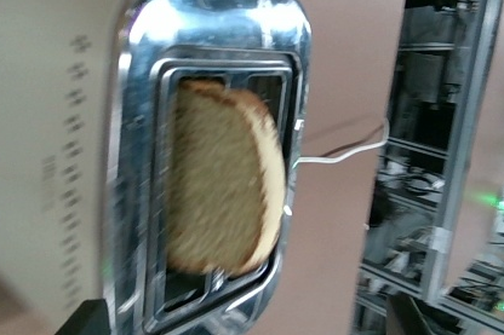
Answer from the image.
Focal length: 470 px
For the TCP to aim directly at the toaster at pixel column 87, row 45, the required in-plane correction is 79 millimetres left and 95 millimetres up.
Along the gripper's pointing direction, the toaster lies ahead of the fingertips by 67 millimetres.
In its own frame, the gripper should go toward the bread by 16 millimetres left and 32 millimetres up.
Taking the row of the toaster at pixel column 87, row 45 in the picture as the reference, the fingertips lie below it.
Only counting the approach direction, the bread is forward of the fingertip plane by 84 millimetres.
